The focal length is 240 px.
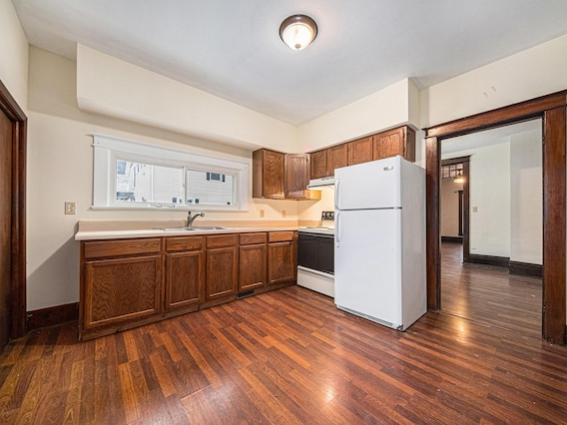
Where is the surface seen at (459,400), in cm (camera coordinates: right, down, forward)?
(103, 110, 138)

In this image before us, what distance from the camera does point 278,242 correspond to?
339 cm

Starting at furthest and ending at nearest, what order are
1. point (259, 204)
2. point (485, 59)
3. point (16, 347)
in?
point (259, 204) → point (485, 59) → point (16, 347)

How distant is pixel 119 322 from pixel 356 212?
8.29 ft

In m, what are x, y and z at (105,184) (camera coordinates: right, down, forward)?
(-1.92, -0.31, 2.54)

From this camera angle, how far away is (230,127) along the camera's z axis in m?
3.16

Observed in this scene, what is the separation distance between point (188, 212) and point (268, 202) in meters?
1.32

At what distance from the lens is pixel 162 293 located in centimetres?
237

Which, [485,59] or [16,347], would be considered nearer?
[16,347]

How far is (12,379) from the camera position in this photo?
1.53 meters

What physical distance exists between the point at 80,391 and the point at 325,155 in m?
3.49

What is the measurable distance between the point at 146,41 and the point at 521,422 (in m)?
3.72

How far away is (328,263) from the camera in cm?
309

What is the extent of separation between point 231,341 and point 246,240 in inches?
49.4

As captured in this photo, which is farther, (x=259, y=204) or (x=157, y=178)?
(x=259, y=204)

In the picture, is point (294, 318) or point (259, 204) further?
point (259, 204)

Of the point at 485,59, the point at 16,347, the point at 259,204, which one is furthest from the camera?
the point at 259,204

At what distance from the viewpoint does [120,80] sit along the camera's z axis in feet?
7.75

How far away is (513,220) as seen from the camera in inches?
175

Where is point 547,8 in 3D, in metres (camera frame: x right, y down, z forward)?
(1.95, -1.51, 1.74)

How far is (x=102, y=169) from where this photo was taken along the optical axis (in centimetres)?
252

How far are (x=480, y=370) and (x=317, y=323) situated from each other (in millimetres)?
1263

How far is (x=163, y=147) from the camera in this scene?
114 inches
